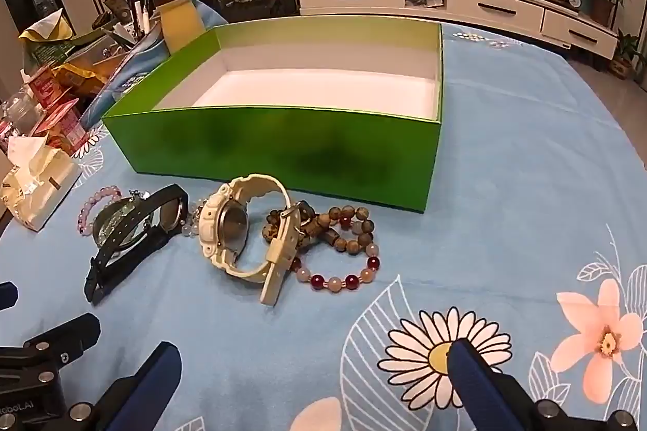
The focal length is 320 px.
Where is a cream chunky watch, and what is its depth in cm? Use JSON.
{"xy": [223, 217], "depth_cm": 18.3}
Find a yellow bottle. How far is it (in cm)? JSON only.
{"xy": [180, 18], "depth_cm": 36.3}
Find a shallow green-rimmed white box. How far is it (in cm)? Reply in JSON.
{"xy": [353, 140], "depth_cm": 17.6}
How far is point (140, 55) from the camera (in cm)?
37.4
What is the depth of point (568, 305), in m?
0.157
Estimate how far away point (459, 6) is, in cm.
123.9
